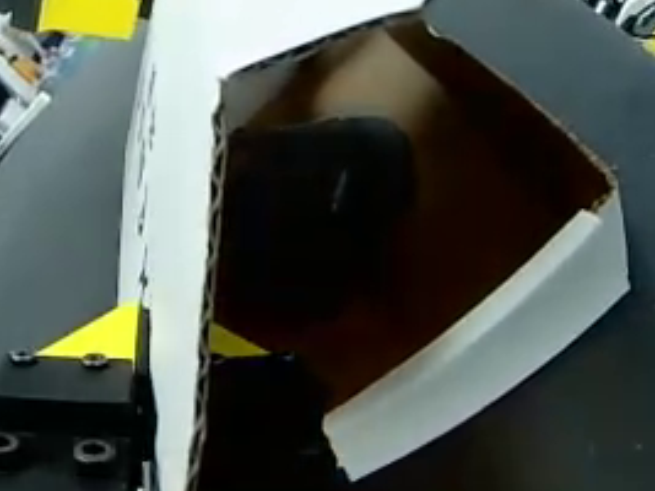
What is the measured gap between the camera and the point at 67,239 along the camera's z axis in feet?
1.156

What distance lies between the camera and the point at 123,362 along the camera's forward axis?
83mm

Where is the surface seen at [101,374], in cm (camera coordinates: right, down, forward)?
(-3.5, 2.3, 7.9)

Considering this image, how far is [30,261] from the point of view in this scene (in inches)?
14.99

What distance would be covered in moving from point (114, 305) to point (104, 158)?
0.176 metres

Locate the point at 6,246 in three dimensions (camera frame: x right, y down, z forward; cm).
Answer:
(-31.9, 1.4, 45.4)

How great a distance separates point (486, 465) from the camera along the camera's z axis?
0.117 meters

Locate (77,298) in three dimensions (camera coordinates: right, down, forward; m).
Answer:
(-0.150, 0.038, 0.294)

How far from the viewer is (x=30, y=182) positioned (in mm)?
513

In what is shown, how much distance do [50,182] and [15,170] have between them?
21.3 centimetres

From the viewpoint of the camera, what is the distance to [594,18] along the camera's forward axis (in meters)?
0.149

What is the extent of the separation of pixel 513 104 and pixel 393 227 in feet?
0.192

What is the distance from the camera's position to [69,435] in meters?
0.071

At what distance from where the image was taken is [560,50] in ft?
0.509

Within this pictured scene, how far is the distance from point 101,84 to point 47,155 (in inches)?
4.13

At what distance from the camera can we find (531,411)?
117mm

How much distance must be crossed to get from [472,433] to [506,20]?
0.462ft
